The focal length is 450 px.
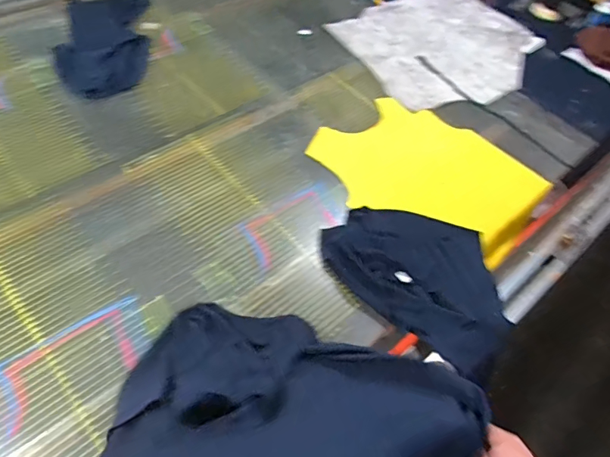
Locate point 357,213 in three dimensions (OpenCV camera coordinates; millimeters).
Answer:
(97, -27, 823)

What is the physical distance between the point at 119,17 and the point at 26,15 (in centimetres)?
21.6

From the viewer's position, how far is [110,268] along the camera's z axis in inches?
27.52

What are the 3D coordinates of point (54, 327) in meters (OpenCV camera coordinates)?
(-0.357, 0.141, 0.638)

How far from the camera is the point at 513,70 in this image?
3.896 ft

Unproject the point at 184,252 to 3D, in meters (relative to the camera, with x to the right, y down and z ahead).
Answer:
(-0.199, 0.039, 0.738)

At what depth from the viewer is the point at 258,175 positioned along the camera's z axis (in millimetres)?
858

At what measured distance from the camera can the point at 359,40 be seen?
122.8 centimetres

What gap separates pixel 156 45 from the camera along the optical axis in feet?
3.53

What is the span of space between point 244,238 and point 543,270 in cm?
52.1

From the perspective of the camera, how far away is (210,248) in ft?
2.46

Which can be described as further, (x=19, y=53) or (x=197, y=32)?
(x=197, y=32)

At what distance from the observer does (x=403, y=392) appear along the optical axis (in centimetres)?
52.6

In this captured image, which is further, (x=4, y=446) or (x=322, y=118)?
(x=322, y=118)

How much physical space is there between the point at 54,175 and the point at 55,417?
1.387 feet

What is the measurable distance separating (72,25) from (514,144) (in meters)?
1.11

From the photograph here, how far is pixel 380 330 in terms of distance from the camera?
2.240 feet

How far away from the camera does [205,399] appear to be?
493 millimetres

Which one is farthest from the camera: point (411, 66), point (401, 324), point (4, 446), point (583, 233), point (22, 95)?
point (411, 66)

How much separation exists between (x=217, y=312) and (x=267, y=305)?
7.7cm

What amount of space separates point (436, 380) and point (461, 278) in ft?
0.89

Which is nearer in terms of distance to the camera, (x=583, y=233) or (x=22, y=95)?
(x=583, y=233)

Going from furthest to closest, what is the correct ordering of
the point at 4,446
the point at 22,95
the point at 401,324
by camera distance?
the point at 22,95
the point at 401,324
the point at 4,446
